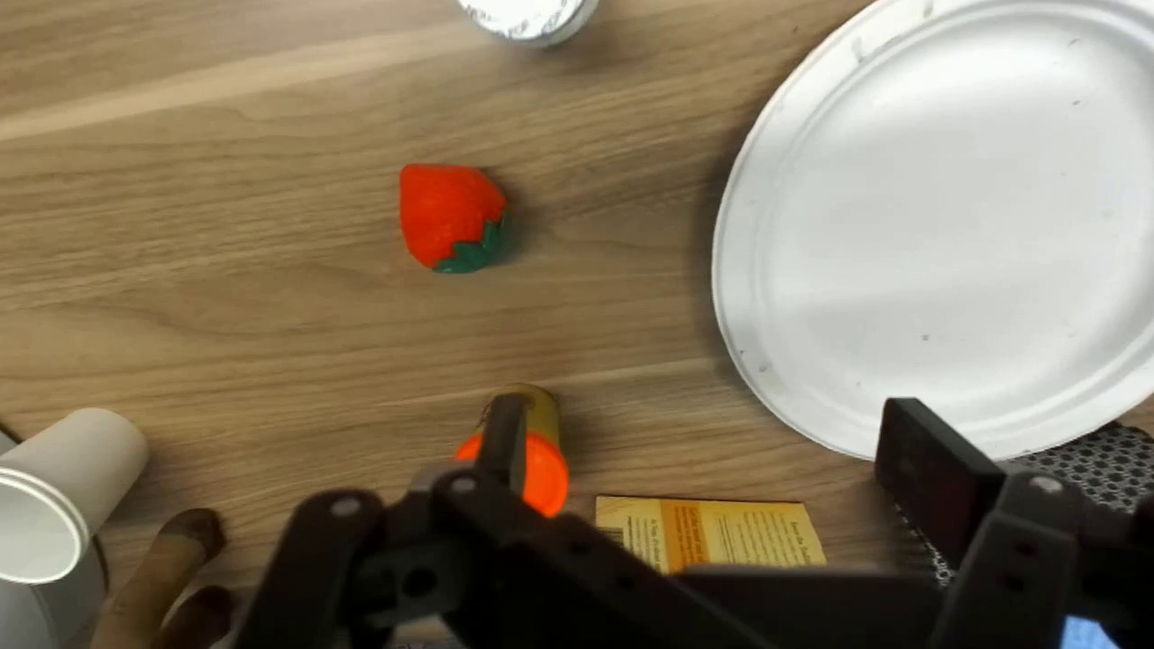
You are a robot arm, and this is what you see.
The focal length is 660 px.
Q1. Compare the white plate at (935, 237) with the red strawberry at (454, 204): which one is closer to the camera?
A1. the red strawberry

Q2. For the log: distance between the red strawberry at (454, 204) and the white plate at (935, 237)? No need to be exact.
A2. 20 centimetres

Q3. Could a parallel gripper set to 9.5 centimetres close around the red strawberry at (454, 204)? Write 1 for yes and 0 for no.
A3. 1

